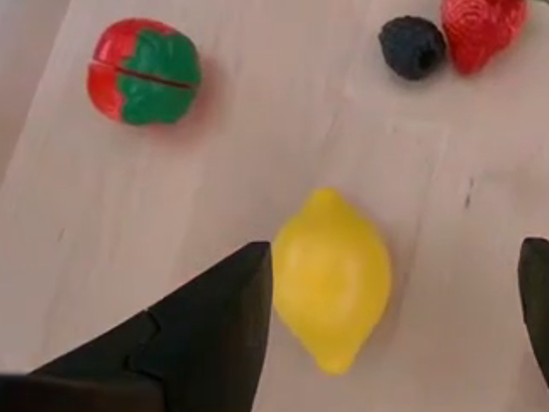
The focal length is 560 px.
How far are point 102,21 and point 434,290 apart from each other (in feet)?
0.62

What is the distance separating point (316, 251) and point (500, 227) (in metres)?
0.08

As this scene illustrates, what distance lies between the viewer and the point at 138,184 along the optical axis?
0.812 feet

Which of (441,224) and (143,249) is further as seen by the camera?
(143,249)

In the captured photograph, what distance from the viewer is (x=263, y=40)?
0.783 feet

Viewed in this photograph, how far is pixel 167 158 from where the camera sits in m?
0.24

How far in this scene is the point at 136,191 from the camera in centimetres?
24.7

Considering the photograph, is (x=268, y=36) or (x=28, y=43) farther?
(x=28, y=43)

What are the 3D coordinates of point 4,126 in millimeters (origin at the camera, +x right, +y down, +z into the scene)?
(-124, -37, 267)

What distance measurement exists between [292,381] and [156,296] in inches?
2.63

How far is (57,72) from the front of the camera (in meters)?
0.26

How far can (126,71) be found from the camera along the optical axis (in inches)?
8.23

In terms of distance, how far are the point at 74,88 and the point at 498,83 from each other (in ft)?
0.61

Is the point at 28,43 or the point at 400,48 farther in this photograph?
the point at 28,43

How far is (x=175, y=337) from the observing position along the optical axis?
7.0 cm

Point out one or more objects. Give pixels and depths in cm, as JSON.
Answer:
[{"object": "tomato", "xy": [143, 71], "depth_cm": 20.8}, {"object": "strawberry", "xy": [482, 9], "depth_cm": 18.9}, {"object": "blackberry", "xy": [412, 48], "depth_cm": 20.4}, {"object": "yellow lemon", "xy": [328, 278], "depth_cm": 18.3}]

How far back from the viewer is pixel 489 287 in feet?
0.68

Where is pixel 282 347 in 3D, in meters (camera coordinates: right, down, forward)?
(0.004, 0.056, 0.225)
